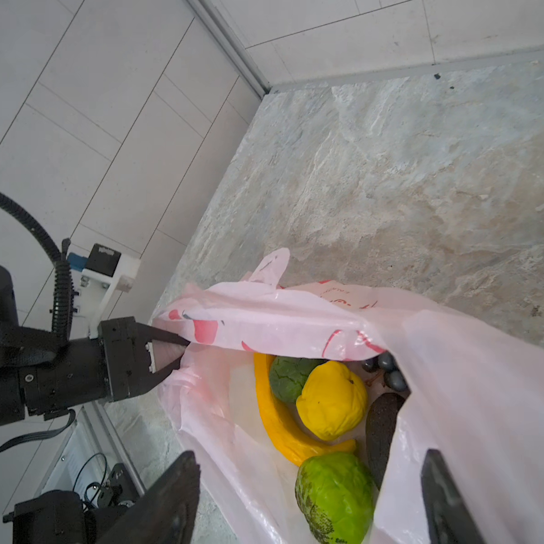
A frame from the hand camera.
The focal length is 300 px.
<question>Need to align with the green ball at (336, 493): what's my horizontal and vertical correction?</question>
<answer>Right by 2.6 cm / down by 14.9 cm</answer>
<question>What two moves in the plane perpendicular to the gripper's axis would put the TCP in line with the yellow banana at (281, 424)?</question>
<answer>Left by 2.2 cm / down by 17.2 cm</answer>
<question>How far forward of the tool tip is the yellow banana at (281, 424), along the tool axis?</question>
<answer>16.7 cm</answer>
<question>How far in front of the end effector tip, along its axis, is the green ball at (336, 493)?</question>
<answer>8.4 cm</answer>
